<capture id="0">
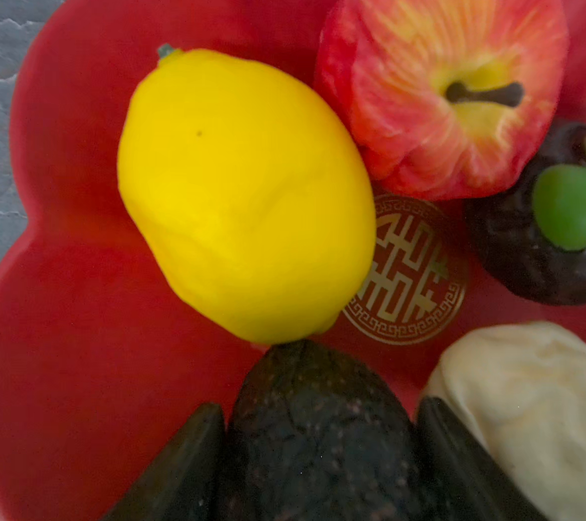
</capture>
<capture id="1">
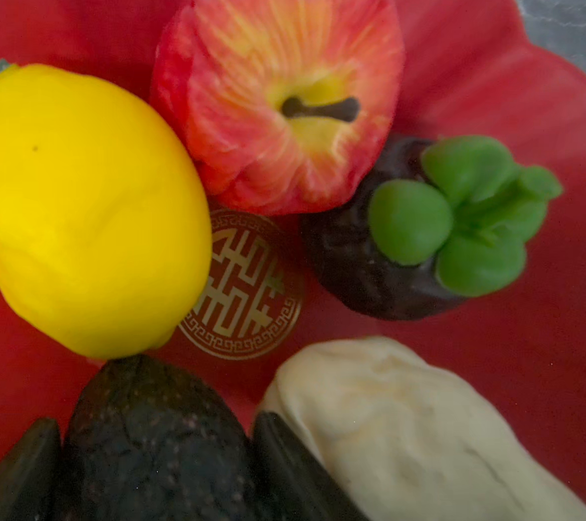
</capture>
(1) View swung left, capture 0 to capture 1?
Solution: no
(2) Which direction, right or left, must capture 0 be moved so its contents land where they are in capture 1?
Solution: left
